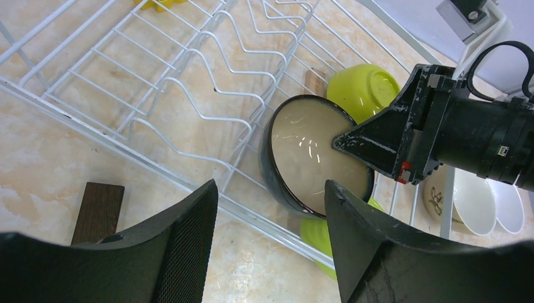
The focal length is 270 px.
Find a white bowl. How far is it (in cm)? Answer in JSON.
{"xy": [473, 197], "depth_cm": 44.9}
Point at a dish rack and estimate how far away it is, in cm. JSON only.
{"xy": [169, 82], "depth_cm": 30.2}
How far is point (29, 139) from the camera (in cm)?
23.1
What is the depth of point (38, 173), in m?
0.228
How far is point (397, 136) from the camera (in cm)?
24.9
